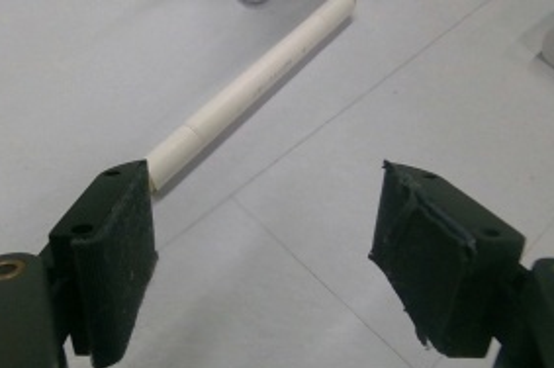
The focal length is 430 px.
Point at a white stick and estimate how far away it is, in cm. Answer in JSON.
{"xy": [253, 83], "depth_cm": 18.1}
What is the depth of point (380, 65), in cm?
20.1
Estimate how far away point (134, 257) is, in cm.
9.3
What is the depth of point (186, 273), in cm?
15.1
